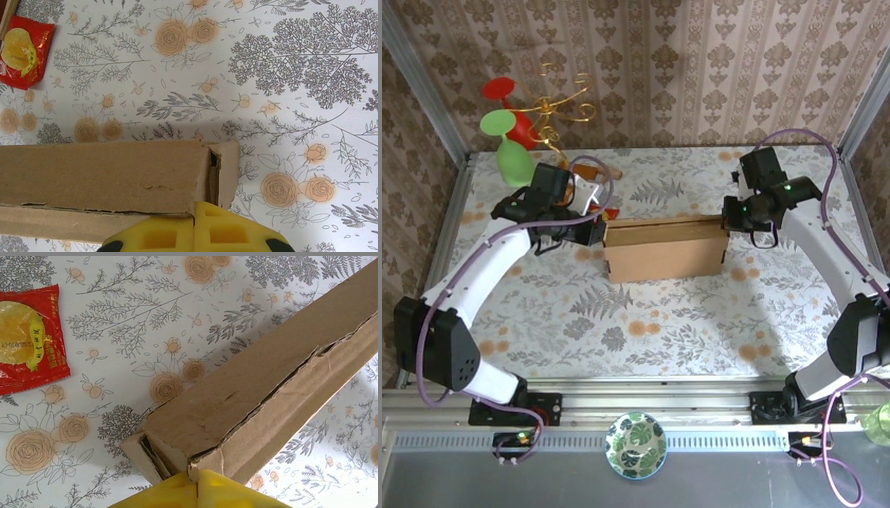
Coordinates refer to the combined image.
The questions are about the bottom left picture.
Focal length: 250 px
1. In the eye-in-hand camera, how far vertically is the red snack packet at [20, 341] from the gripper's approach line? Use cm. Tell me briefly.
I'd say 1.4 centimetres up.
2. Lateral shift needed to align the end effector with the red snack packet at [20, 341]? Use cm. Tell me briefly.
Looks like 16.7 centimetres to the left.
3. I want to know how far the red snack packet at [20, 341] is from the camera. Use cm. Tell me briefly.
23.3 centimetres from the camera.
